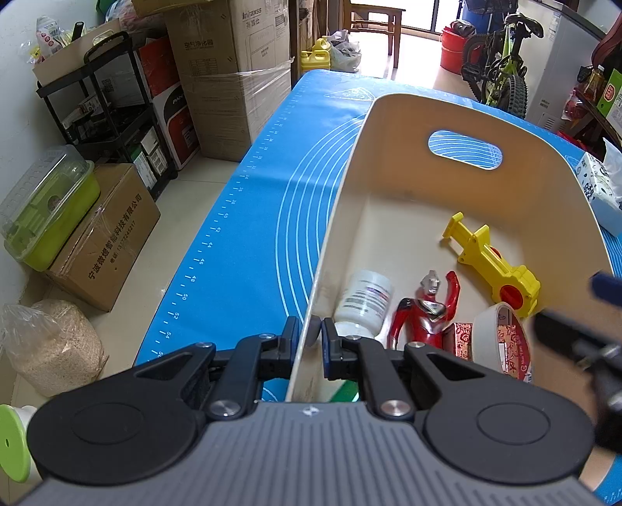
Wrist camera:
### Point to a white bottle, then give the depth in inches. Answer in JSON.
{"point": [366, 300], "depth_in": 8}

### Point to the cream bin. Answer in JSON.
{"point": [447, 117]}

